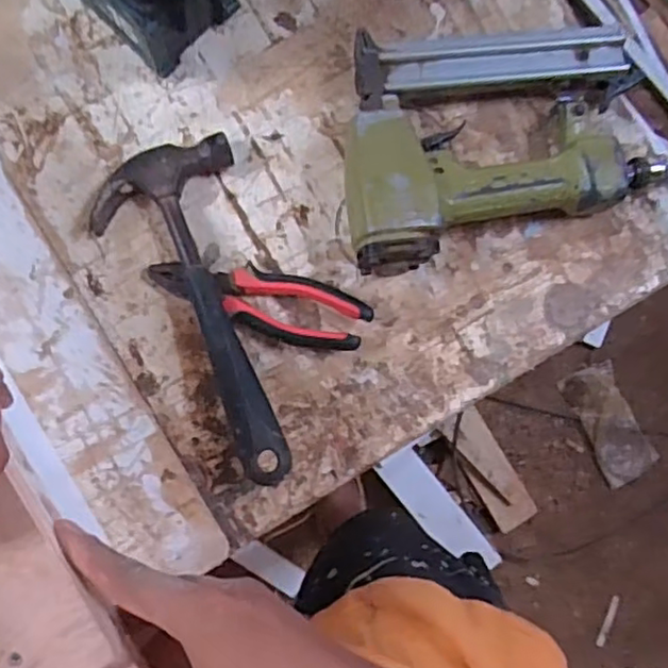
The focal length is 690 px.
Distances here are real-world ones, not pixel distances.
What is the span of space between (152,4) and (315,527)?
0.937 meters

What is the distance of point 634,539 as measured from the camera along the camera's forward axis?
1.334 meters

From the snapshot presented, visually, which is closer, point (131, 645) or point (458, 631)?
point (131, 645)

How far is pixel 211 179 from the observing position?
51.5 centimetres

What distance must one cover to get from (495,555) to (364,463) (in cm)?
78.2

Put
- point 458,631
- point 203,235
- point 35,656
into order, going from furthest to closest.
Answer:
point 203,235 > point 458,631 > point 35,656

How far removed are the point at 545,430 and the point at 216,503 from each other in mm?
966

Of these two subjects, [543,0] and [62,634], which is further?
[543,0]

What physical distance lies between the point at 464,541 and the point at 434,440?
18.8cm

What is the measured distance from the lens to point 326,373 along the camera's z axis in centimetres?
51.5

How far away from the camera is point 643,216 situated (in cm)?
54.4

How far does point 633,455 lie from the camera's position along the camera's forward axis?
4.351 ft

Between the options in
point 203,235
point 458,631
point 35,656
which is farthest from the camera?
point 203,235

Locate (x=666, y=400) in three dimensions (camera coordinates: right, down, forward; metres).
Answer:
(0.667, 0.134, 1.389)

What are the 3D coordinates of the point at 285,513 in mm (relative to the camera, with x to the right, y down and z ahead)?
(-36, 133, 505)

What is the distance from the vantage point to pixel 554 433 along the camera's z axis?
1.330 m

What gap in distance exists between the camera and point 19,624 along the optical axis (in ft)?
1.006

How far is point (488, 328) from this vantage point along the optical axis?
1.734 ft

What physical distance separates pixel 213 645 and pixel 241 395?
8.18 inches

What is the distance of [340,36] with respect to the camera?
0.530 metres

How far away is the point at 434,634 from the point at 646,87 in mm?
1296

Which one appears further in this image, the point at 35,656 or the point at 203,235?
the point at 203,235

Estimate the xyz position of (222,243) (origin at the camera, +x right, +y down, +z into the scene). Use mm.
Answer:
(-83, -68, 517)
